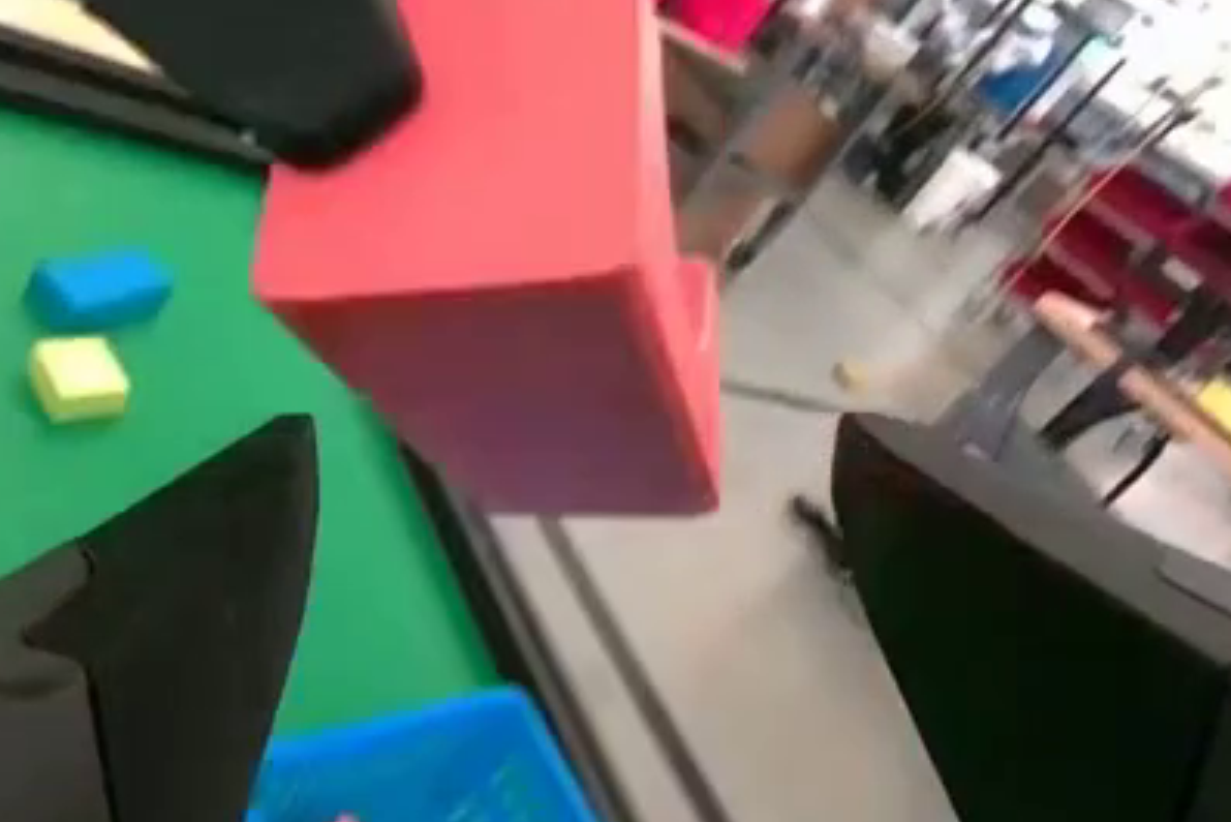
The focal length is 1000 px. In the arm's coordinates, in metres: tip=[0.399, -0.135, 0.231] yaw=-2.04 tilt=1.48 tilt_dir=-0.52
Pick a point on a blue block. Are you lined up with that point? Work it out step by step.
Blue block: pixel (94, 293)
Spot straight below the gripper: (573, 448)
Offset right in the picture ≈ -0.088 m
Offset up in the picture ≈ 0.305 m
Picture right, in the arm's axes = (cos(yaw), sin(yaw)) = (cos(-2.04), sin(-2.04)) = (-0.452, -0.892)
Picture up, in the arm's axes = (-sin(yaw), cos(yaw)) = (0.892, -0.452)
Move = offset right × picture right + offset up × picture up = -0.088 × (-0.452, -0.892) + 0.305 × (0.892, -0.452) = (0.312, -0.059) m
Goal = tip + move = (0.399, -0.135) + (0.312, -0.059) = (0.711, -0.194) m
Distance to move = √(0.312² + (-0.059)²) = 0.318 m
Lined up (within 0.02 m)? 0.318 ≥ 0.02, so no
